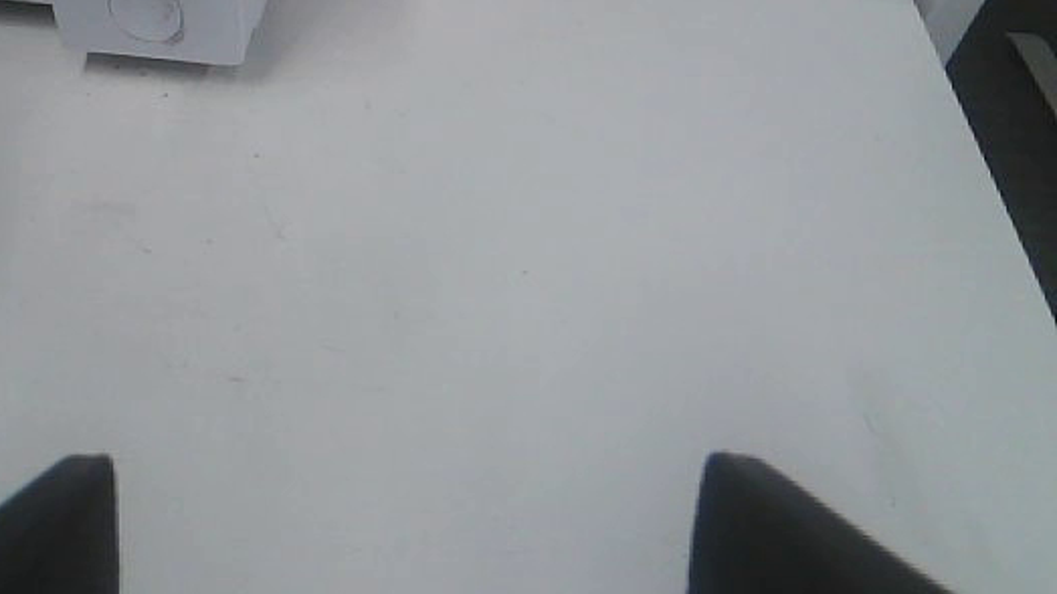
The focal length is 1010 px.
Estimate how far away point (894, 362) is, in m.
0.448
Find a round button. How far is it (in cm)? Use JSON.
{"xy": [142, 9], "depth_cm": 49.3}
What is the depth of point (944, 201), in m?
0.518
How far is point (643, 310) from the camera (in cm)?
45.5
